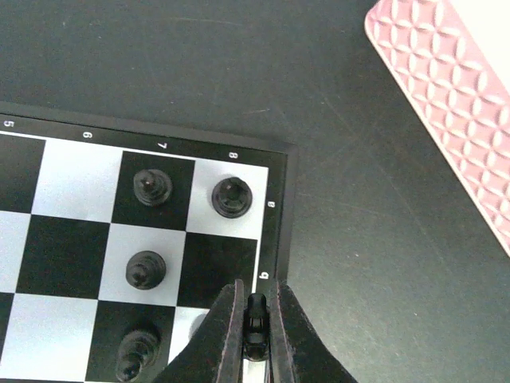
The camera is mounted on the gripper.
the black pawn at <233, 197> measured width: 1.7 cm
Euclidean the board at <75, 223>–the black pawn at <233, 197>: 6.6 cm
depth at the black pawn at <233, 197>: 13.1 cm
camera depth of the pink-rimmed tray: 14.7 cm
